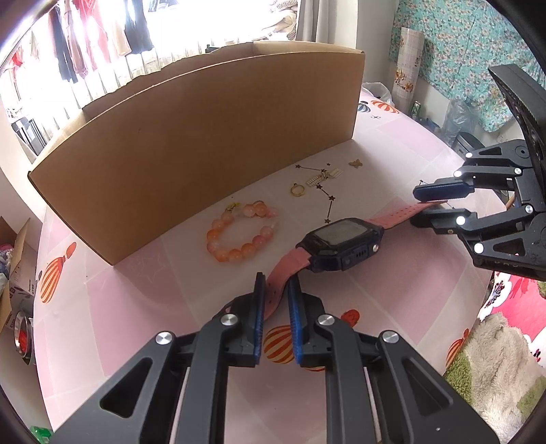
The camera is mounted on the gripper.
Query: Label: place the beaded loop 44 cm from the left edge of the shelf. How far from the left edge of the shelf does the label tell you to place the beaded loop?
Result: 44 cm
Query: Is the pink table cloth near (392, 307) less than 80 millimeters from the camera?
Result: no
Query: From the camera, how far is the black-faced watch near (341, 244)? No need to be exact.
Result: 110 millimeters or so.
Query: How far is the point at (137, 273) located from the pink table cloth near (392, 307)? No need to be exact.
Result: Estimated: 196 millimeters.
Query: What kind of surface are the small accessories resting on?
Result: They are on a table covered with a pale pink and white printed cloth.
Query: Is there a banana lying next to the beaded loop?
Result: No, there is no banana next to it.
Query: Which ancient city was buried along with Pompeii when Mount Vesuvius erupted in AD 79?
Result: Herculaneum
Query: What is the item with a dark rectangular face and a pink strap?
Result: A watch
